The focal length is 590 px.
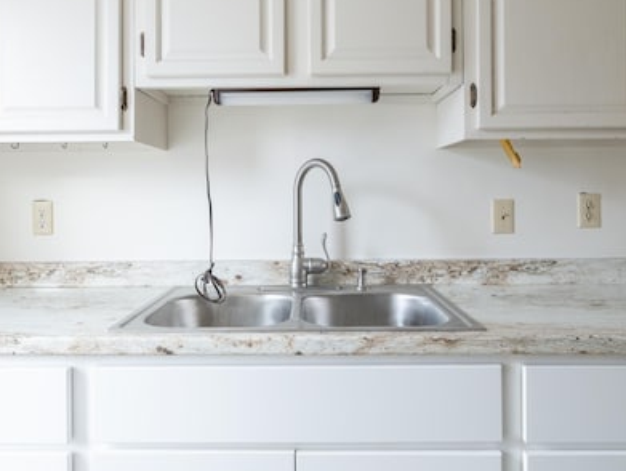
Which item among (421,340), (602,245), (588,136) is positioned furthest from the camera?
(602,245)

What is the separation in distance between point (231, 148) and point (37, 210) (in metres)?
0.64

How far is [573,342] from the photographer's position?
3.87 feet

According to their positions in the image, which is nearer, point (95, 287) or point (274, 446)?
point (274, 446)

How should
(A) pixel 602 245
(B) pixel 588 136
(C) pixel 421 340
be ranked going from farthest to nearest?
(A) pixel 602 245, (B) pixel 588 136, (C) pixel 421 340

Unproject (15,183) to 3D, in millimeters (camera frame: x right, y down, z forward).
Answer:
(-939, -169, 1907)

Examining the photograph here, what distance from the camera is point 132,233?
189 centimetres

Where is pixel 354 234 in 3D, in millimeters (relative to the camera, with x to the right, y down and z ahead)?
(134, -5, 1861)

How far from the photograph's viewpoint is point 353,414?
123 cm

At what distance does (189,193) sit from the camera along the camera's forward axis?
73.9 inches

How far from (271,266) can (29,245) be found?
77 centimetres

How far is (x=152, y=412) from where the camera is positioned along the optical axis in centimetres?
126

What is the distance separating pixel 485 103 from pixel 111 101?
97 cm

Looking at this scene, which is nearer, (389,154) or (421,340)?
(421,340)

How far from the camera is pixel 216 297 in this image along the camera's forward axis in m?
1.78

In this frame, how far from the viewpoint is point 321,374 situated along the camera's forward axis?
1230mm

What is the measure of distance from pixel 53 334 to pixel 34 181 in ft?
2.61

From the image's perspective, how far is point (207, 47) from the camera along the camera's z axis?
1.50m

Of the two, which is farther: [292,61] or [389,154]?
[389,154]

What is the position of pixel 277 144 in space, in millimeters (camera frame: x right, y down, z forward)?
(-110, -289, 1855)

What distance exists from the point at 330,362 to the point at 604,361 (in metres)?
0.56

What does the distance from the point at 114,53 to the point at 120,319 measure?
2.23ft

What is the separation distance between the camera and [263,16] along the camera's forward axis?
1.49 metres
